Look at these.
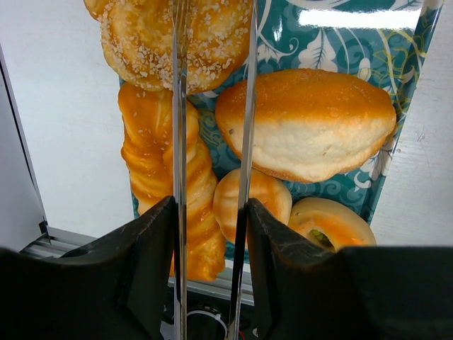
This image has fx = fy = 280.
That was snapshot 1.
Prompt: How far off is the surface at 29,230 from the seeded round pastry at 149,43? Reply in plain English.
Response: Straight-line distance, the seeded round pastry at 149,43 to the surface at 29,230: 17.0 inches.

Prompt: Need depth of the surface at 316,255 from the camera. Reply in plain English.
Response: Relative to the camera, the surface at 316,255 sits at a depth of 2.8 inches.

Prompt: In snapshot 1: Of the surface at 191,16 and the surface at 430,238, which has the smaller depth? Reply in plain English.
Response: Checking the surface at 191,16 against the surface at 430,238, the one with less depth is the surface at 191,16.

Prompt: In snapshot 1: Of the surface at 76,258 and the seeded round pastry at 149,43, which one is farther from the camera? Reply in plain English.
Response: Given the seeded round pastry at 149,43 and the surface at 76,258, the farther one from the lens is the seeded round pastry at 149,43.

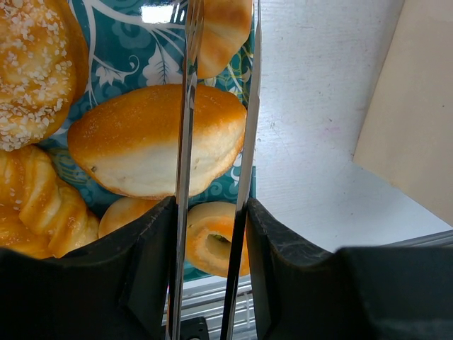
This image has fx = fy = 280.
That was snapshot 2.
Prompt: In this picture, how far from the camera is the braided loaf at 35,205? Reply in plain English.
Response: From the viewpoint of this photo, the braided loaf at 35,205 is 8.6 inches away.

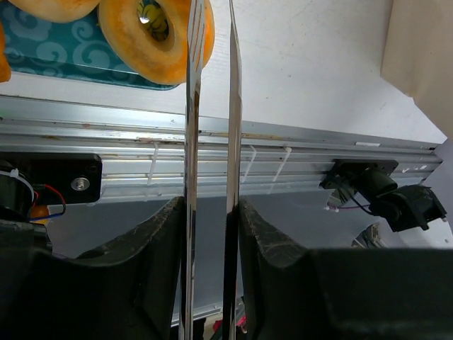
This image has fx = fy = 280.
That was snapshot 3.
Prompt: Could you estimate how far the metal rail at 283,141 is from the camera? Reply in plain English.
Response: The metal rail at 283,141 has a depth from the camera of 17.2 inches.

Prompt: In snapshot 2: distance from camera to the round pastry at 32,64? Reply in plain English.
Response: Along the camera's viewing axis, the round pastry at 32,64 is 5.7 inches out.

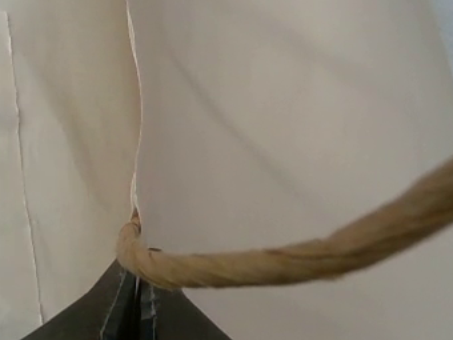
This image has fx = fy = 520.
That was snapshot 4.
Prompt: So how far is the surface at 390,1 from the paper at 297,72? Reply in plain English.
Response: The straight-line distance between the surface at 390,1 and the paper at 297,72 is 3.3 inches.

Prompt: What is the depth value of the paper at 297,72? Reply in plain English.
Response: The distance from the camera to the paper at 297,72 is 14.0 inches.

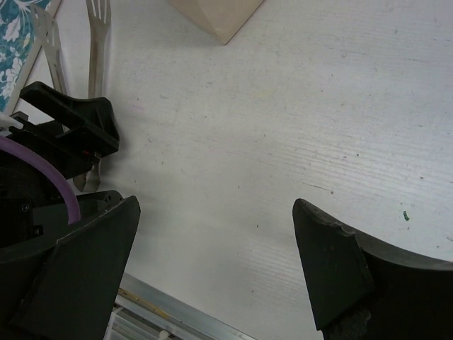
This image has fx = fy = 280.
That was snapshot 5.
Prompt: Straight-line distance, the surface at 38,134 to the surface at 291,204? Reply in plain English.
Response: The actual distance between the surface at 38,134 and the surface at 291,204 is close to 9.5 inches.

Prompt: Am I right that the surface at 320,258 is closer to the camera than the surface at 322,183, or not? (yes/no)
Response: Yes.

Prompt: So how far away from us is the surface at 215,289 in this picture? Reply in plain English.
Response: In camera coordinates, the surface at 215,289 has a depth of 11.1 inches.

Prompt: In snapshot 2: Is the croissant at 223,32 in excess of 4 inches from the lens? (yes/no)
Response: Yes.

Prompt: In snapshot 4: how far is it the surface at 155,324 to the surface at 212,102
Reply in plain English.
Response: In the real scene, the surface at 155,324 and the surface at 212,102 are separated by 9.6 inches, point to point.

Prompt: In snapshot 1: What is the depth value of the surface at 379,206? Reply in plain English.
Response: The surface at 379,206 appears at a camera distance of 11.2 inches.

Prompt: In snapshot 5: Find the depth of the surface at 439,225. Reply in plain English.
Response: The surface at 439,225 lies at roughly 8.8 inches from the camera.

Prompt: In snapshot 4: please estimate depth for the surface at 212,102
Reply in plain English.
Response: Looking through the camera, the surface at 212,102 is about 12.7 inches away.

